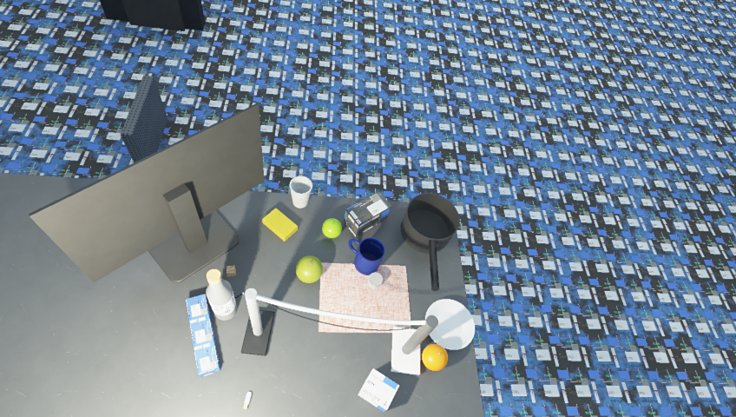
**Now find how far the cup at 300,188 is from the box at 367,213.**
0.8 ft

**Now find how far pixel 306,321 is from pixel 213,330.**
0.8 ft

**Now find how far pixel 218,360 is from pixel 114,252.**
1.2 ft

**Now find how far pixel 371,215 is from pixel 348,288.**
0.8 ft

**Estimate depth: pixel 348,288.**
4.1 ft

**In this picture, how far from the camera is the cup at 300,188?**
4.4 ft

**From the camera's point of view, which is nearer: the box at 367,213 or pixel 114,252?**
pixel 114,252

